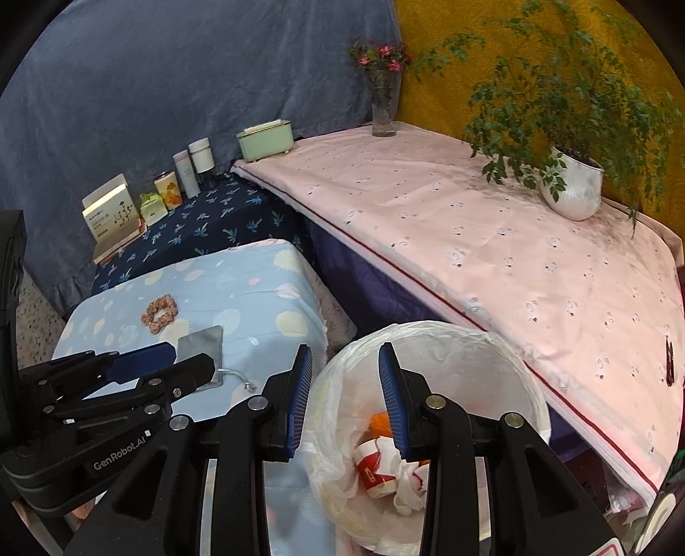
Question: need distance the spot at pixel [438, 457] to the spot at pixel [435, 297]
Use millimetres. Roughly is fine. Answer in JSON.
Answer: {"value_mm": 283}

Question: Estimate how far from the lens the spot at pixel [328, 325] is. Use millimetres. Roughly is fine. Answer in JSON.
Answer: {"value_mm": 624}

Question: Distance of the spot at pixel [438, 457] from the lens (millimetres)? Roughly is fine. Answer in JSON.
Answer: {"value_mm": 57}

Question: What's the z-distance of the spot at pixel [199, 430] from the camera (millimetres)? Roughly is fine. Answer in JSON.
Answer: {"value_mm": 68}

Question: Looking at this photo, what's the depth of the spot at pixel [435, 297] (millimetres)? Roughly is fine. Answer in JSON.
Answer: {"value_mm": 323}

Question: Quick check: how far is the spot at pixel [385, 84] from the spot at pixel [362, 476] (millimetres)? Roughly is fine. Answer in JSON.
Answer: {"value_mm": 1161}

Question: If you measured straight from the spot at pixel [328, 325] to the spot at pixel [531, 324] with a ruler, what would you get (millimetres)? Roughly is fine. Answer in JSON.
Answer: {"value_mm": 455}

Question: Is the spot at pixel [531, 324] less than 150 mm away from where the picture was taken? Answer in JSON.
Answer: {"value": false}

